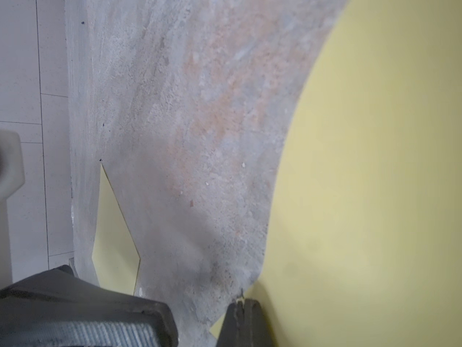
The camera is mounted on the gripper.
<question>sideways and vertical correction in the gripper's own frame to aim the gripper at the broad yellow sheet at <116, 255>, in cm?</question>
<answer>Left by 13.5 centimeters and down by 10.0 centimeters.</answer>
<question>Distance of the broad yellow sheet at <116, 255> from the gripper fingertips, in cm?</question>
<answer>21.3 centimeters.</answer>
